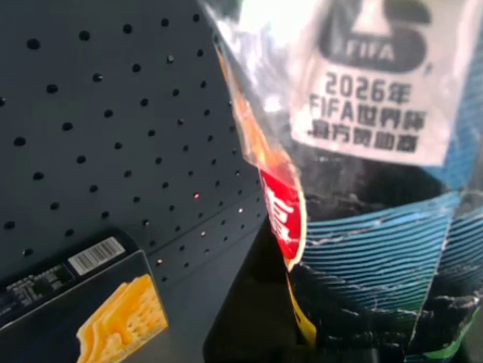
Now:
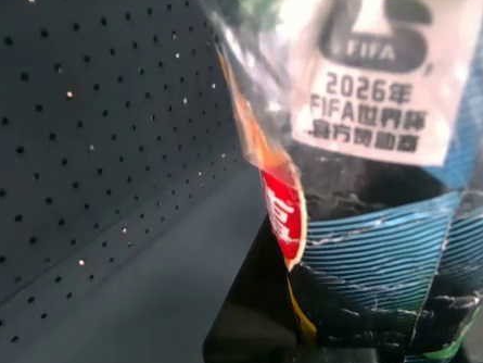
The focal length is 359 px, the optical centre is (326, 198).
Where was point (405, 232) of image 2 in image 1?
moved
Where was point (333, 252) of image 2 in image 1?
on the gripper
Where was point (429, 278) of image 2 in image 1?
on the gripper
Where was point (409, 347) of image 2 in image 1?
on the gripper
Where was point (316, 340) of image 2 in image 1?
on the gripper
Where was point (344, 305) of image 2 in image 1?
on the gripper
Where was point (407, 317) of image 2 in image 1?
on the gripper
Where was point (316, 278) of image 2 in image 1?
on the gripper
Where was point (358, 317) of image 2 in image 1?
on the gripper
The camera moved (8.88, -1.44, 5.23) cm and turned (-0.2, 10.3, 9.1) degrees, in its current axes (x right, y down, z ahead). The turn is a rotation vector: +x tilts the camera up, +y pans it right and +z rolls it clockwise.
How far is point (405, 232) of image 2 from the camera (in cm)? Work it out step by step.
Match in image 1: it moved, so can't triangulate
Estimated depth ≈ 5.2 cm
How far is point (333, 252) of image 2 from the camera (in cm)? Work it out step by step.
Match in image 1: it moves with the camera, so can't triangulate
Estimated depth ≈ 5.7 cm
